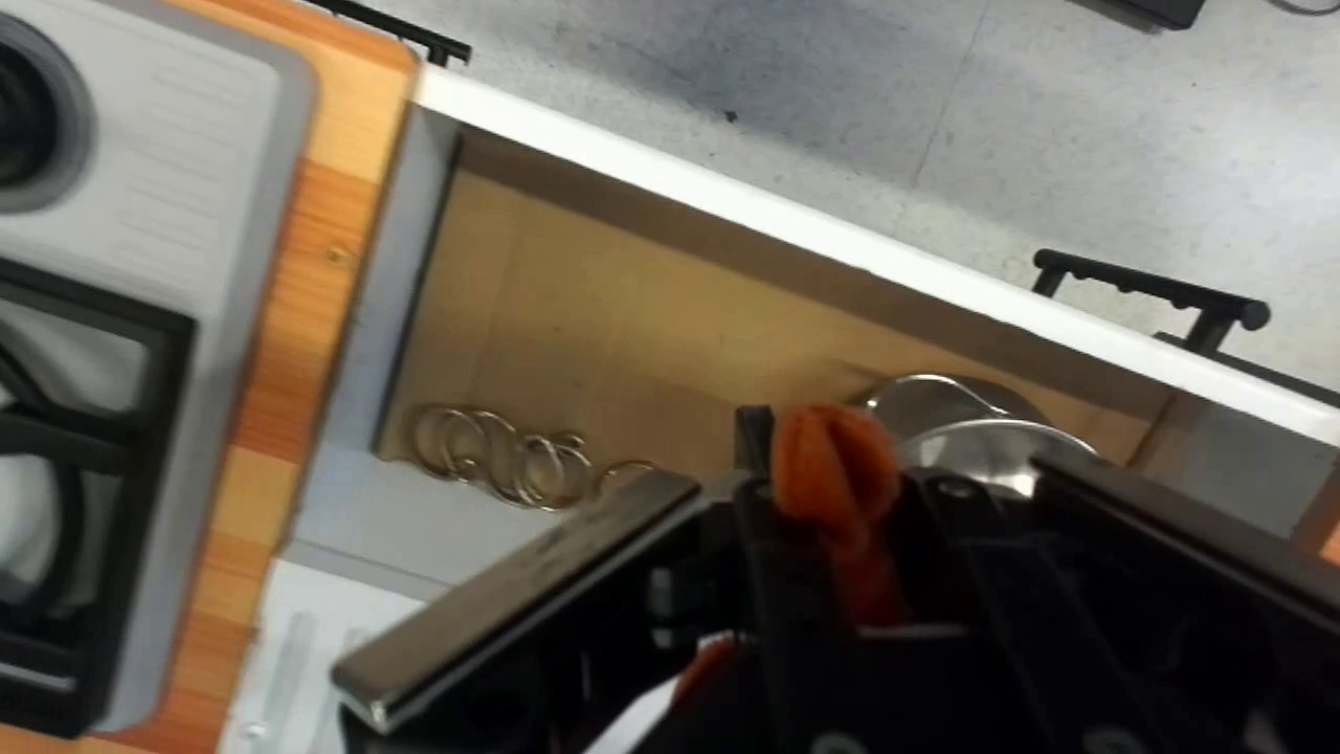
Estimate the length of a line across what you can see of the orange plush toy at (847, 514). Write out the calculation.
Physical span ~ 1.7 cm
Endpoints: (783, 516), (890, 513)
Apparent span = sqrt((890 - 783)**2 + (516 - 513)**2) = 107 px
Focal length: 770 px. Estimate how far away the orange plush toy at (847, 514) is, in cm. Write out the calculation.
Depth = focal length * physical span / apparent span = 770 * 1.7 / 107 = 12.2 cm
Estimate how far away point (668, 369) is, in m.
0.321
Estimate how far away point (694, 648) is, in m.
0.124
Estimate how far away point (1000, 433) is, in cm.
28.7
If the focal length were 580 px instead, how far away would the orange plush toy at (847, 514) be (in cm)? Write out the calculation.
Depth = focal length * physical span / apparent span = 580 * 1.7 / 107 = 9.2 cm
